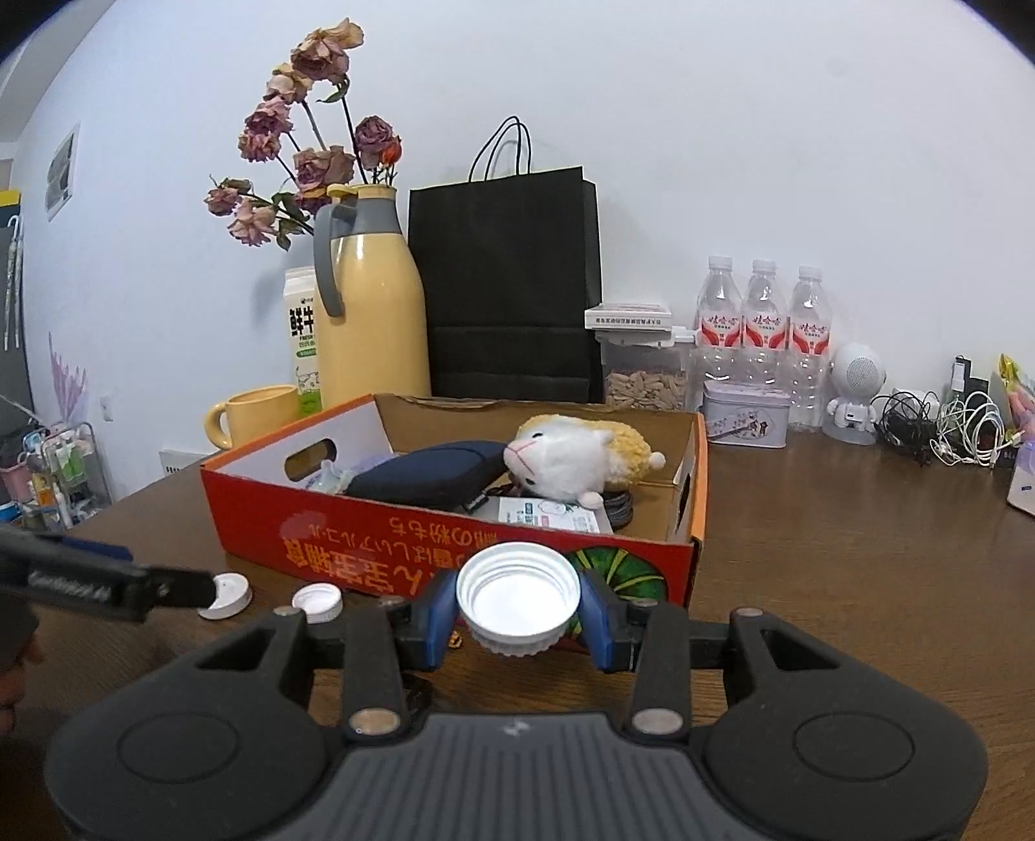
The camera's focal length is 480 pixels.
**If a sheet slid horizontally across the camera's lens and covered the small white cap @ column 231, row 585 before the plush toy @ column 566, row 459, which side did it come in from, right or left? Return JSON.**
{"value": "left"}

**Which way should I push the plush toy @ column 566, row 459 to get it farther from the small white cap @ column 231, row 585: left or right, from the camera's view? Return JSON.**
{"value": "right"}

